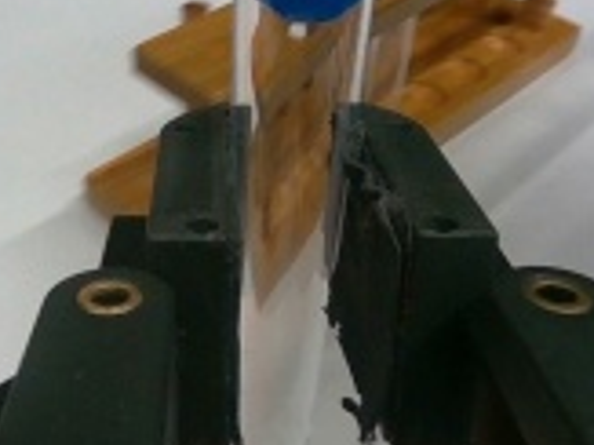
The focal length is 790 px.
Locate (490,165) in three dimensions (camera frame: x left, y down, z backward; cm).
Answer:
(-7.7, -2.3, -32.9)

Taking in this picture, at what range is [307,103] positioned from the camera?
2.90 inches

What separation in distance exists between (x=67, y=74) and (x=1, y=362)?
0.154m

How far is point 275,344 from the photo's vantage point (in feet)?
0.315

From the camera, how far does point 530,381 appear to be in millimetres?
66

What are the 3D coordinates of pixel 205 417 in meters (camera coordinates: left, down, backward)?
(0.010, 0.020, -0.085)

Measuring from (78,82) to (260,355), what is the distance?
0.274 m

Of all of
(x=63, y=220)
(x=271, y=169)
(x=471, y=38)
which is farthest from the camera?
(x=471, y=38)

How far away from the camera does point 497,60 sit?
358mm

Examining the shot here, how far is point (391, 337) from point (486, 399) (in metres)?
0.010

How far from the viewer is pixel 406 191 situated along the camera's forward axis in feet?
0.269

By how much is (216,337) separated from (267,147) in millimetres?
20

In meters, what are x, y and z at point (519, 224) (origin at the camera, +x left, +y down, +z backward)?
(-0.082, 0.000, -0.307)

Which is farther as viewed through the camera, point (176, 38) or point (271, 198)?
point (176, 38)

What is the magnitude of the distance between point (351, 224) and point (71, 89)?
0.277m

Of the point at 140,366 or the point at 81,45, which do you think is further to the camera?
the point at 81,45

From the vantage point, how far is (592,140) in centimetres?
34.7

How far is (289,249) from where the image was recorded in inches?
3.44

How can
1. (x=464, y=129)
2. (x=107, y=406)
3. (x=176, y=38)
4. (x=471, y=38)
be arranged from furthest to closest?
(x=471, y=38)
(x=464, y=129)
(x=176, y=38)
(x=107, y=406)

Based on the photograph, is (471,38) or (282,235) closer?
(282,235)

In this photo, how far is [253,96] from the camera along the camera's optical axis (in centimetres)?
7.5

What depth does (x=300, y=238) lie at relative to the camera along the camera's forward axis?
3.41 inches

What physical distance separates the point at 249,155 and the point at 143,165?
0.698ft
